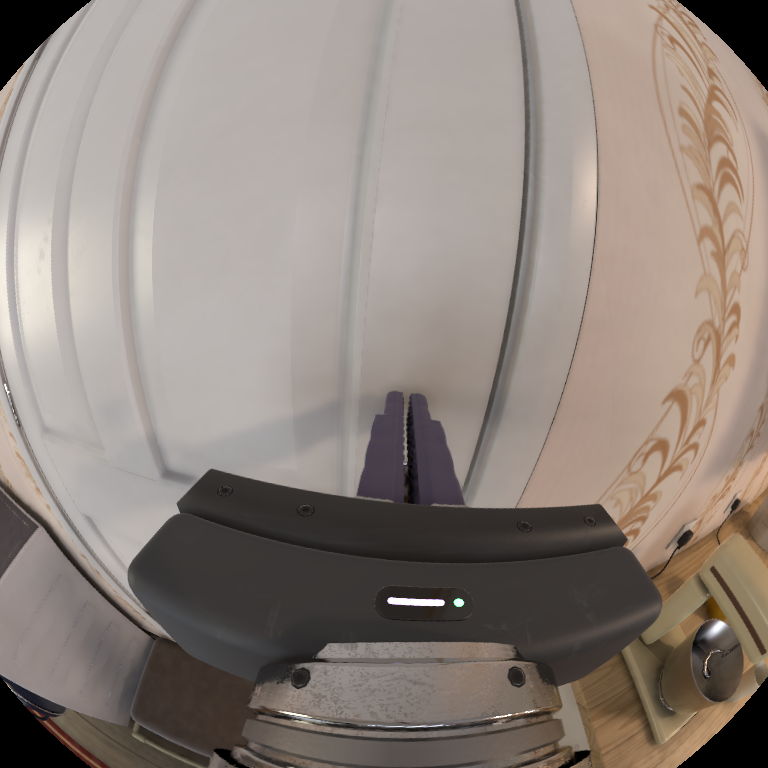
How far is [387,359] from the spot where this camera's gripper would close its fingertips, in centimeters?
3.7

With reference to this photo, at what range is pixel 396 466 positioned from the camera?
112 mm

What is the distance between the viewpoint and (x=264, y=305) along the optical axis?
196 millimetres

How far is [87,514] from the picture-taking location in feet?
1.02

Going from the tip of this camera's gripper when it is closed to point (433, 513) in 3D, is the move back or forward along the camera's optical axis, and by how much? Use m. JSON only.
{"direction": "back", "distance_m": 0.135}

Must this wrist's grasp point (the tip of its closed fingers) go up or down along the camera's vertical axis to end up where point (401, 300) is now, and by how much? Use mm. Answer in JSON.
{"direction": "up", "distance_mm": 75}

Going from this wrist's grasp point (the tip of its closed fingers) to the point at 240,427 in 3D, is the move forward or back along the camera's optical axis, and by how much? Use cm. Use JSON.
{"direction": "forward", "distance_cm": 2.9}

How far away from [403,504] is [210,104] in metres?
0.30

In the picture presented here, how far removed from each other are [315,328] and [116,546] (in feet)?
2.12

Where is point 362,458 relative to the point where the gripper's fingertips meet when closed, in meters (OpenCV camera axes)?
(-0.033, 0.047, 0.038)

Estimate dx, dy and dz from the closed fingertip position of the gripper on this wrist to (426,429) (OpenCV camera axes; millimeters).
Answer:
(7, 6, -61)

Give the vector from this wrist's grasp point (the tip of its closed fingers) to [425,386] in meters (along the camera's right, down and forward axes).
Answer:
(0.017, -0.015, 0.013)

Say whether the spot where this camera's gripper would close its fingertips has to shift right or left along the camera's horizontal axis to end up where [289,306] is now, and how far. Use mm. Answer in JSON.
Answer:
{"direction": "left", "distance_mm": 83}

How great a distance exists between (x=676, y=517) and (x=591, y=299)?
1.898 feet

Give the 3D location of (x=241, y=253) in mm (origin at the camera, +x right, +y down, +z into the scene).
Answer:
(-104, -95, 180)

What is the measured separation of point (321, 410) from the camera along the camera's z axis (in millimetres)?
236

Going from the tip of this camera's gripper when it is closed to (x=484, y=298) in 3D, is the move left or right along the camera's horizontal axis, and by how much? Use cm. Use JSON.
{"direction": "right", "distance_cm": 5.7}

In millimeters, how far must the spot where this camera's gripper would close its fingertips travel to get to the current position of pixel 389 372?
29

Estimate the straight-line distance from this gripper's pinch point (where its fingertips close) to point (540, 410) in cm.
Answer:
11.3

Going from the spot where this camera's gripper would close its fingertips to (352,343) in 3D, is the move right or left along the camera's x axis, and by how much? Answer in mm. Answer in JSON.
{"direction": "left", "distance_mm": 38}
